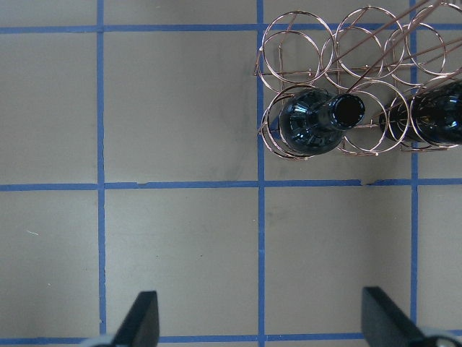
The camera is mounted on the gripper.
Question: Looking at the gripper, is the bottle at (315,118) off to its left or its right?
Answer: Right.

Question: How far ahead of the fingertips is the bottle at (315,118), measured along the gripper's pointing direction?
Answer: ~16.3 cm.

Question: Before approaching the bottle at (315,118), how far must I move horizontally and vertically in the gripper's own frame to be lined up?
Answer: Right: 6.5 cm, up: 9.6 cm.

